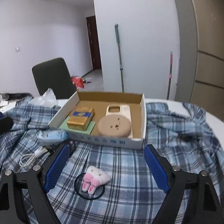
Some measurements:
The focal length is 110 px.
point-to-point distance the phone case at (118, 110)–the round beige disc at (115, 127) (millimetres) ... 101
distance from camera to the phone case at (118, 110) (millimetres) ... 345
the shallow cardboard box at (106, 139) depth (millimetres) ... 227
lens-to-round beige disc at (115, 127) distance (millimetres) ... 253
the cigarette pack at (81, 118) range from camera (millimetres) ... 288
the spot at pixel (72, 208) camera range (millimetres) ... 126
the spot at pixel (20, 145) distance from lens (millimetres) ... 242
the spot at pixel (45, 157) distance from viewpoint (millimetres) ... 218
